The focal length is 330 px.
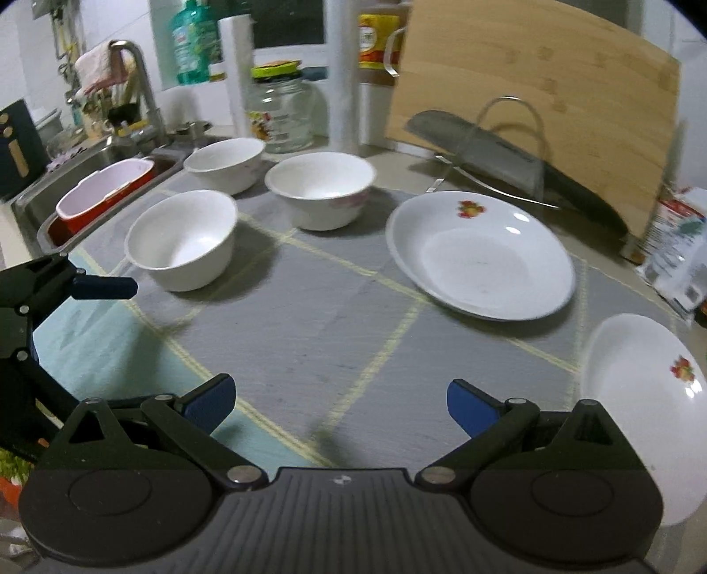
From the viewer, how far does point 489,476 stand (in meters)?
0.05

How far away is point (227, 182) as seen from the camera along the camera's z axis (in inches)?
14.28

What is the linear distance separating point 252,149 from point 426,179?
239 millimetres

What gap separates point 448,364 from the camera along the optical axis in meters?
0.23

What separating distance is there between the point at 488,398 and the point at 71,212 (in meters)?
0.70

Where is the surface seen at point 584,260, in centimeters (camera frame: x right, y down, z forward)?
(27.6, -4.8, 30.3)

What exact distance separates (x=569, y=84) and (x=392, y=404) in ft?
1.25

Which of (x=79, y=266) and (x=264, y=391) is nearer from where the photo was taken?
(x=264, y=391)

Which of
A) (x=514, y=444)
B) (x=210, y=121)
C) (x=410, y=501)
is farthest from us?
(x=210, y=121)

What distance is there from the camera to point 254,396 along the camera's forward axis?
21.5 centimetres

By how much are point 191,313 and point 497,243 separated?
30.5 cm

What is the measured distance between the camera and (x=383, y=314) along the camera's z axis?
0.26 meters

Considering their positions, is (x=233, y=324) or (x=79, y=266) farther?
(x=79, y=266)

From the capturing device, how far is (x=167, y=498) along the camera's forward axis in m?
0.04

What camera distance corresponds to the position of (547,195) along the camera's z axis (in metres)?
0.31

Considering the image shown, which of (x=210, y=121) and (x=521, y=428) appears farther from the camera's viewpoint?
(x=210, y=121)

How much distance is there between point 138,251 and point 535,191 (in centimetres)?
41.6

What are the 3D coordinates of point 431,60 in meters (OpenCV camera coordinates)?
(0.106, -0.295, 0.310)

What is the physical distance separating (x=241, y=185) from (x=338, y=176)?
0.12 meters

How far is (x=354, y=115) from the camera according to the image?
41.1 cm

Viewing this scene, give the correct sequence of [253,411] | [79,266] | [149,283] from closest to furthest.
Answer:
[253,411] → [149,283] → [79,266]

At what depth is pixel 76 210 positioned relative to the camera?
0.46 m

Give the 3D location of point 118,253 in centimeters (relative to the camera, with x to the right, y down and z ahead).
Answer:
(-27.0, -5.9, 32.3)
